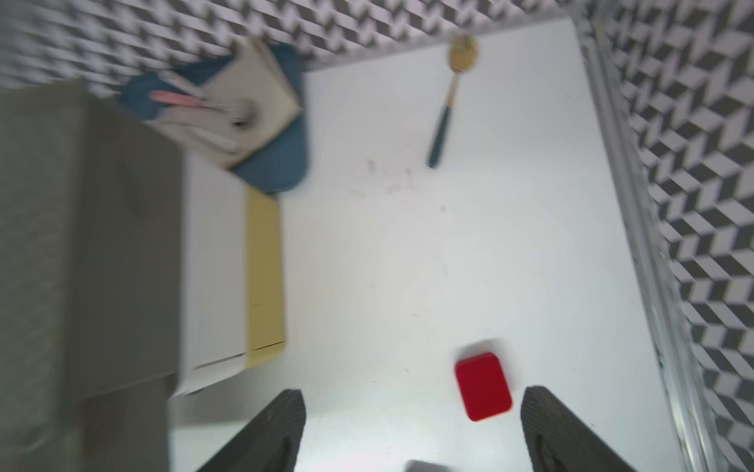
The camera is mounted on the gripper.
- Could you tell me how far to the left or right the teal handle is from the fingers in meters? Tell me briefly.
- My estimate is 0.052 m to the right.
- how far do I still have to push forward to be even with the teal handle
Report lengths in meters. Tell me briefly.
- 0.313 m.
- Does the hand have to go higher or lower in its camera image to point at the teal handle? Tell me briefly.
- Up, in the image.
